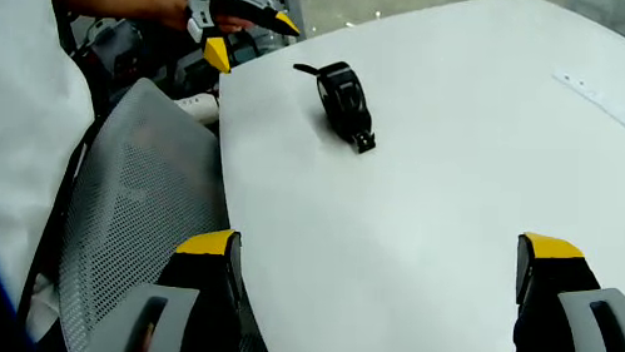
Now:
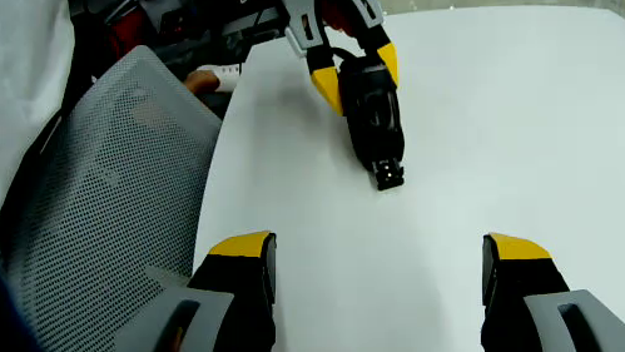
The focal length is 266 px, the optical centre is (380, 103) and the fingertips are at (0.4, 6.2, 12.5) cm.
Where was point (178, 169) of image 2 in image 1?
[194, 181]
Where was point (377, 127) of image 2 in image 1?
[353, 108]
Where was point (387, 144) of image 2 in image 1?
[359, 119]
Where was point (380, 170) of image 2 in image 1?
[358, 140]
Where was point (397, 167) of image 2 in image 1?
[369, 135]
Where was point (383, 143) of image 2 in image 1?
[357, 118]
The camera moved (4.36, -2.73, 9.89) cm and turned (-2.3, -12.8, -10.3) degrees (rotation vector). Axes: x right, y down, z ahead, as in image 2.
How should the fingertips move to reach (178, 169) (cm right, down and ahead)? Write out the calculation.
Match in image 1: (194, 181)
Lens distortion: too large to triangulate
Estimated depth ≈ 23.7 cm
Right of the camera ≈ -23.5 cm
Down from the camera ≈ 7.7 cm
Offset = (right, down, depth) − fingertips = (-23.5, 7.7, 23.7) − (0.4, 6.2, 12.5) = (-23.9, 1.5, 11.2) cm
If I closed now, would that point be between the fingertips? no
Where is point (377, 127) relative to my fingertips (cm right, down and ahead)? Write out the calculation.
Match in image 1: (353, 108)
Lens distortion: small
With the camera's turn undone = (353, 108) rotated by (2.3, 12.8, 10.3) degrees = (413, 98)
Shift in x = 413 − 377 = 36 px
Pixels from centre = 413 − 380 = 33 px
Depth = (focal length × move right − pixels from centre × move ahead) / shift = (266 × 4.36 − 33 × 9.89) / 36 = (1159.76 − 326.37) / 36 = 833.39 / 36 = 23.1 cm
Right of the camera = (x − centre x) × depth / focal length = (377 − 380) × 23.1 / 266 = -0.3 cm
Down from the camera = (y − centre y) × depth / focal length = (127 − 103) × 23.1 / 266 = 2.1 cm
Offset = (right, down, depth) − fingertips = (-0.3, 2.1, 23.1) − (0.4, 6.2, 12.5) = (-0.7, -4.1, 10.6) cm
If I closed now, would that point be between the fingertips? no
